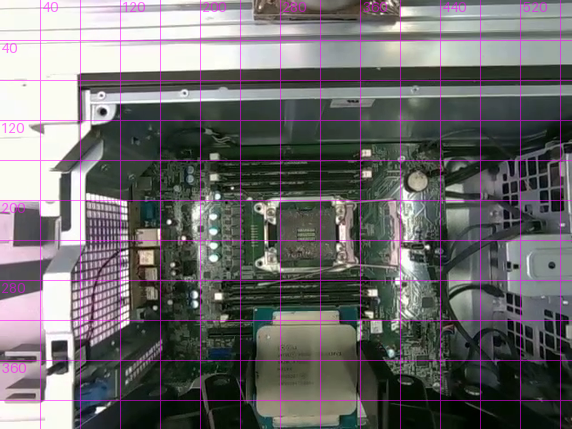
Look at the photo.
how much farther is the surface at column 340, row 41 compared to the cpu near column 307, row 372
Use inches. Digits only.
9
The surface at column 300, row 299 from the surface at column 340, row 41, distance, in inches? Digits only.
11
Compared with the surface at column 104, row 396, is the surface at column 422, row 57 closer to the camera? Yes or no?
No.
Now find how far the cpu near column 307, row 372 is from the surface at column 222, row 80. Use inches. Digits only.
7
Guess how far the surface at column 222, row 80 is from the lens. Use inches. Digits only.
8
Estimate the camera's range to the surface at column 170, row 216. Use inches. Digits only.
14
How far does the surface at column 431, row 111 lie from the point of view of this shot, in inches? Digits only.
10
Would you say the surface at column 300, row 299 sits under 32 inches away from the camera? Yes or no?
Yes.
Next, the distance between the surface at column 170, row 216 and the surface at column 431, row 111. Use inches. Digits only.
10
